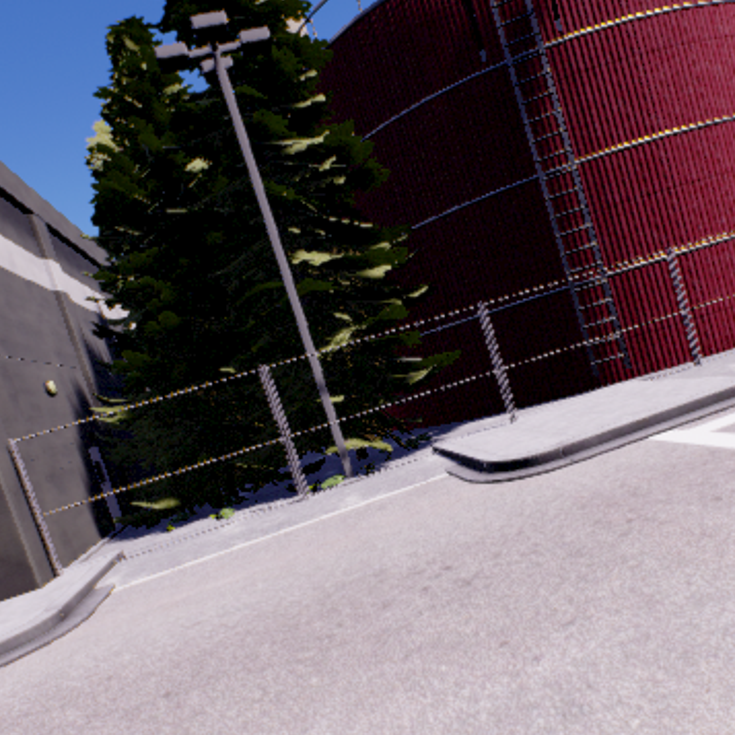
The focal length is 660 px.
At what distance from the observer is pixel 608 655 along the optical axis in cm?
437

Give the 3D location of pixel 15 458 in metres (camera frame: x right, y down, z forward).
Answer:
(-6.98, 1.89, 13.93)

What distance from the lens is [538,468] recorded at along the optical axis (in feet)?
34.9

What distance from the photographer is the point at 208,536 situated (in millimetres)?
13996

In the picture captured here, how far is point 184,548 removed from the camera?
44.3 feet

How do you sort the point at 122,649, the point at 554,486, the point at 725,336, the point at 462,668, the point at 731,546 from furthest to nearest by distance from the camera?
1. the point at 725,336
2. the point at 554,486
3. the point at 122,649
4. the point at 731,546
5. the point at 462,668

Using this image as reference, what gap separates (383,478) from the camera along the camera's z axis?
47.0ft

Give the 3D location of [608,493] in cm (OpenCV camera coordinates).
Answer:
(317, 165, 823)

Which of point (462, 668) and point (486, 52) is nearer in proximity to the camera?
point (462, 668)

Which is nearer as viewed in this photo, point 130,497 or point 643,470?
point 643,470

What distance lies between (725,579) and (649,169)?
15.2 m

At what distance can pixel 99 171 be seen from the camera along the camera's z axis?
769 inches

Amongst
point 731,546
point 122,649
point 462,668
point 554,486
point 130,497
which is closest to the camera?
point 462,668

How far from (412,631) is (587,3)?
17551 mm

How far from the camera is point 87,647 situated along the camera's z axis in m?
8.96

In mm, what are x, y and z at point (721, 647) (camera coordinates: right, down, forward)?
(2341, 1849, 3999)

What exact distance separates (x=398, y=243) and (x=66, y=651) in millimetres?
13511

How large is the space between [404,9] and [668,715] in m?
19.7

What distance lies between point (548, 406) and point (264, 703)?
1232 centimetres

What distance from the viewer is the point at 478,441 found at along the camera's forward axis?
14.2 meters

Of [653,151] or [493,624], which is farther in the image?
[653,151]

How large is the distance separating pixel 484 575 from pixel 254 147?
13968mm

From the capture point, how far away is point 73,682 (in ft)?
25.3
